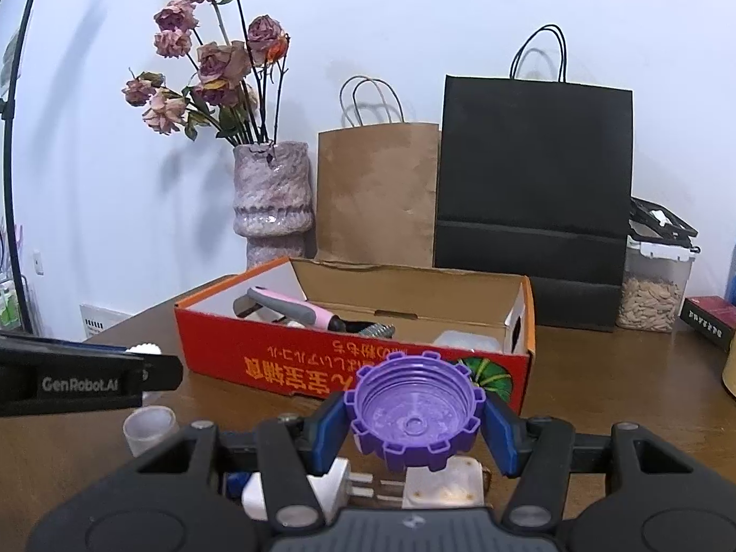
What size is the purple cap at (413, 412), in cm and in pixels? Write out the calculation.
Actual span ≈ 4.5 cm
Opposite edges: (347, 412), (481, 412)
Span in the image = 481 - 347 = 134 px
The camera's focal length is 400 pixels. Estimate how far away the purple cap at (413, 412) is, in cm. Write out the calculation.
Distance = focal length * actual span / span in the image = 400 * 4.5 / 134 = 13.4 cm
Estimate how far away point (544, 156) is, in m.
0.453
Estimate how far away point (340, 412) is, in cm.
12.5
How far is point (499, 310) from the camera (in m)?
0.486
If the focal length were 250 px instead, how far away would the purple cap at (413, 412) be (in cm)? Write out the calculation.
Distance = focal length * actual span / span in the image = 250 * 4.5 / 134 = 8.4 cm
